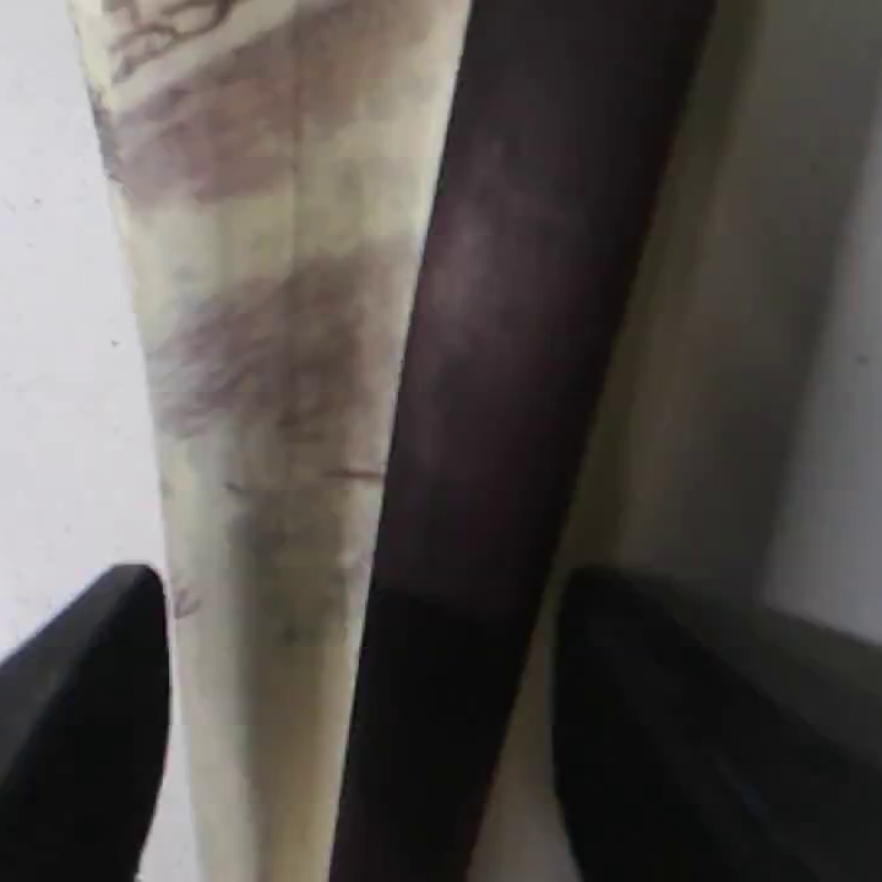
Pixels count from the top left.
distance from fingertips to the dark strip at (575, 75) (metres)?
0.065

